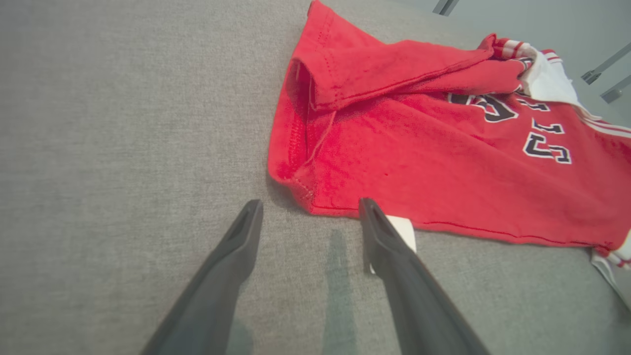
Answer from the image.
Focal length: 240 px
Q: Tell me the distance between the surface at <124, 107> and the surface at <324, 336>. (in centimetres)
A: approximately 15.3cm
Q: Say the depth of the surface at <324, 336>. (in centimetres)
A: approximately 10.8cm
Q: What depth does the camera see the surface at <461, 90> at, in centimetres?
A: approximately 19.9cm
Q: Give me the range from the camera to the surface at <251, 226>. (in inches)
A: approximately 3.3in
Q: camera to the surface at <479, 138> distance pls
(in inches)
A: approximately 7.5in
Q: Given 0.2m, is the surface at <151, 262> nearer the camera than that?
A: yes
